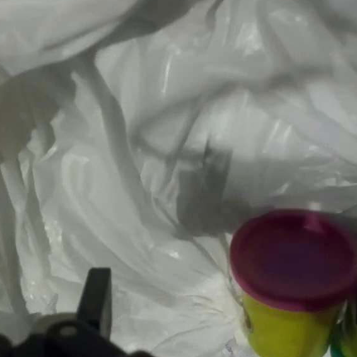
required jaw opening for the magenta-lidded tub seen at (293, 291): 0.047 m.
